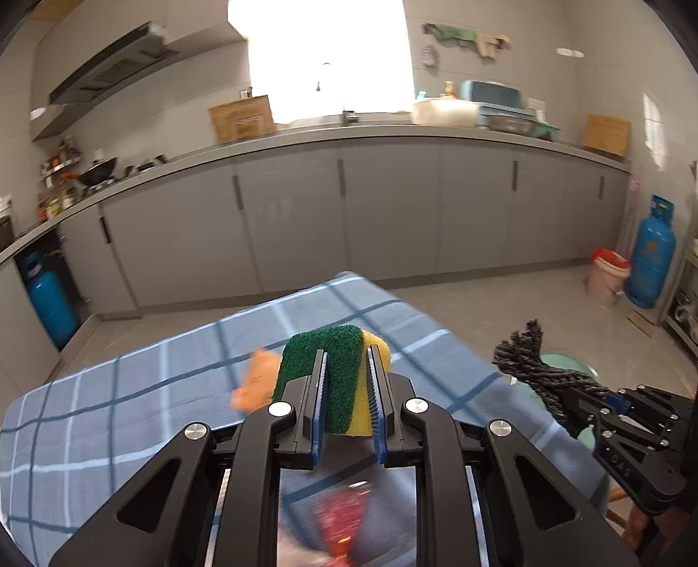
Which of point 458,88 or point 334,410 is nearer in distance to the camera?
point 334,410

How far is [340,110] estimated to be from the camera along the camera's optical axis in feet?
4.32

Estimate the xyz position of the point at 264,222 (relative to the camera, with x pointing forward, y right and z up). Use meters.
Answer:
(1.127, -0.362, 0.262)

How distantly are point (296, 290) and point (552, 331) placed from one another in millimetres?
1229

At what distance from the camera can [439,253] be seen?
1.28 meters

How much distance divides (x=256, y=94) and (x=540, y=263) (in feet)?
6.38

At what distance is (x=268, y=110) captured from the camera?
123.7cm

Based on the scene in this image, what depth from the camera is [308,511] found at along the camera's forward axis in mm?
184

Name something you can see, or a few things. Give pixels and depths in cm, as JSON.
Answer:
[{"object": "green-and-yellow sponge", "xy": [342, 378], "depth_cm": 11.1}]

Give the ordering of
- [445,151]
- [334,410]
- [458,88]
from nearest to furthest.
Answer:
[334,410]
[445,151]
[458,88]

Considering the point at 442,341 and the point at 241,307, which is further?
the point at 241,307

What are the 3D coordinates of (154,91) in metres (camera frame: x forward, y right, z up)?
(1.126, -1.250, 1.257)

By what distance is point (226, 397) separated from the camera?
0.30m

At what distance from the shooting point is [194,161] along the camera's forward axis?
0.94 m

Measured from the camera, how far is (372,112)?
4.597 feet

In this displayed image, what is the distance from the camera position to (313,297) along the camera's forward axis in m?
0.48

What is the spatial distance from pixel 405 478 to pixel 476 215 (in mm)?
1232

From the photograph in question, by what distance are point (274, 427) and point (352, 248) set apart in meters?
1.18
